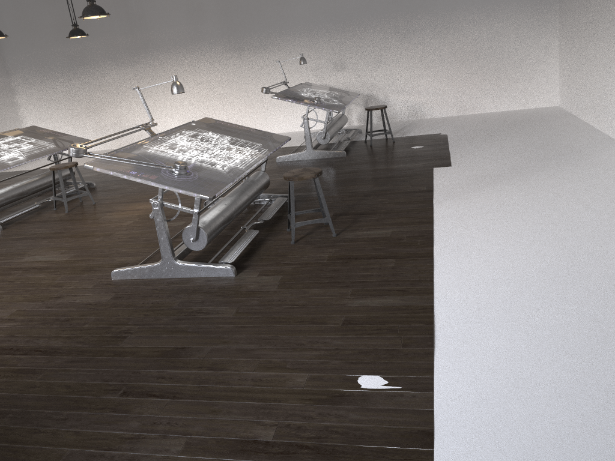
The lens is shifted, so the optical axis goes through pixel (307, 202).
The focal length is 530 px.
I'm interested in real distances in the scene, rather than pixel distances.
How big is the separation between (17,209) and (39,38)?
5.36m

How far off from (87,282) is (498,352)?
2.94 meters

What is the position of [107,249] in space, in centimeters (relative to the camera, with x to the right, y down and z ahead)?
(-175, 41, 465)

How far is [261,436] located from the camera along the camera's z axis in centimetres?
212

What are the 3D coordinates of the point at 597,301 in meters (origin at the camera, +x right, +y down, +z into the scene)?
(1.51, 0.51, 2.77)

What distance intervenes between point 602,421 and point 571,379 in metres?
0.26

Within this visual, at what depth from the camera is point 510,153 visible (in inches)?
239

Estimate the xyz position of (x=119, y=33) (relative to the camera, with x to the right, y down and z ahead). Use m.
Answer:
(-3.57, -3.21, 10.07)

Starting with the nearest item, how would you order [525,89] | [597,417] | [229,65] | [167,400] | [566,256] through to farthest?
[597,417], [167,400], [566,256], [525,89], [229,65]

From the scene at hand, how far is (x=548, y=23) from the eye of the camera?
333 inches

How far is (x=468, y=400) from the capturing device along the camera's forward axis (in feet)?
7.12

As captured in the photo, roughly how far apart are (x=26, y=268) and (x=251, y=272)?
82.0 inches

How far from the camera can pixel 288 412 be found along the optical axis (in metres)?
2.24

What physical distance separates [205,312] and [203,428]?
1.07 m

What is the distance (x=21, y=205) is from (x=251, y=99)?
4.50 metres

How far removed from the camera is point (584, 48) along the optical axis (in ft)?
23.2

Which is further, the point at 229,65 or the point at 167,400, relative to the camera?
the point at 229,65

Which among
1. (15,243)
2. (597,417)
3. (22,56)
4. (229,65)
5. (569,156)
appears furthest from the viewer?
(22,56)

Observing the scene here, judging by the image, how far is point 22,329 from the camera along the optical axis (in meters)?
3.33

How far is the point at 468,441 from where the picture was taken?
1954 mm

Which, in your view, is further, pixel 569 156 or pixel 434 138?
pixel 434 138

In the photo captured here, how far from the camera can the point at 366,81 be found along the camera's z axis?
9.34 meters

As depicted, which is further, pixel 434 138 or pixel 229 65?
pixel 229 65
